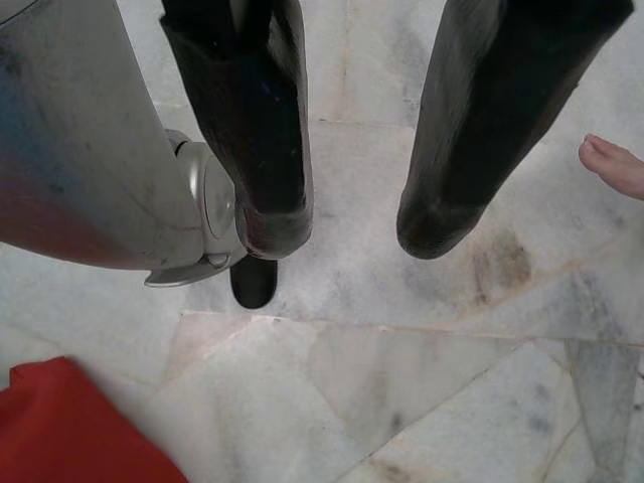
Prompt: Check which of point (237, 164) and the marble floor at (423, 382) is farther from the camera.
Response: marble floor at (423, 382)

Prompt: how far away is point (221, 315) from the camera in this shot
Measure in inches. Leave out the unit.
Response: 23.6

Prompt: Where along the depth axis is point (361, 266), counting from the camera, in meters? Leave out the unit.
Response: 0.611

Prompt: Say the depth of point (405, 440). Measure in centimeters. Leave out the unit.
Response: 60.1

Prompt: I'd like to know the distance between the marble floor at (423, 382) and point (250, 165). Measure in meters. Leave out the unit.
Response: 0.611

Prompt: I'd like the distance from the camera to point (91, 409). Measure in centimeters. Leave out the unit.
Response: 52.7

